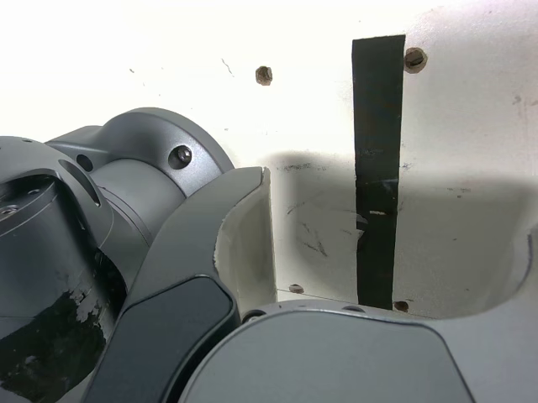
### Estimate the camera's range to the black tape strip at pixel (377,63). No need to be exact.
about 0.13 metres

